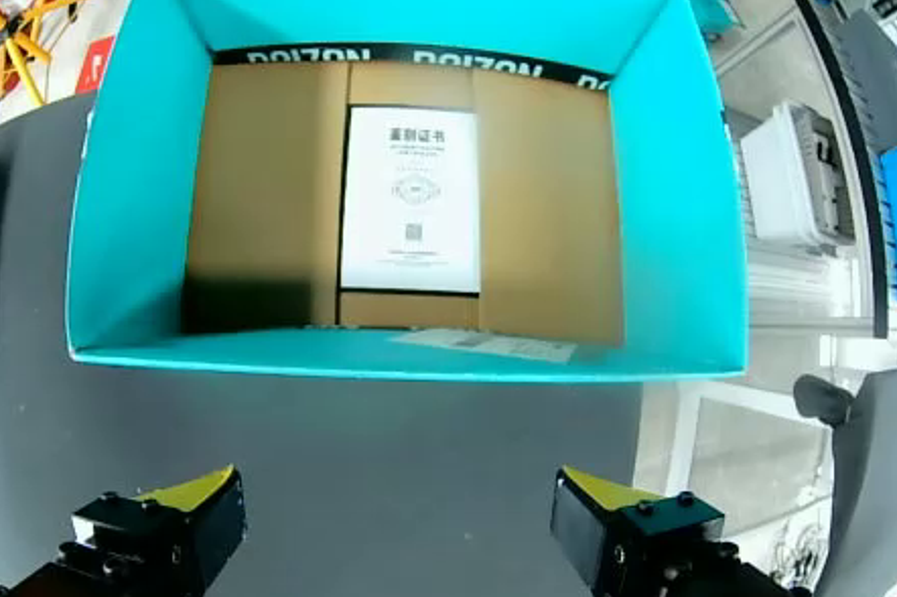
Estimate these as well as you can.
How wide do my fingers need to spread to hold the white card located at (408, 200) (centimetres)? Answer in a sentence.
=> I'd put it at 11.2 centimetres.
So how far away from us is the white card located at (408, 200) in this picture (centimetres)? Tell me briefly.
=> About 34.6 centimetres.
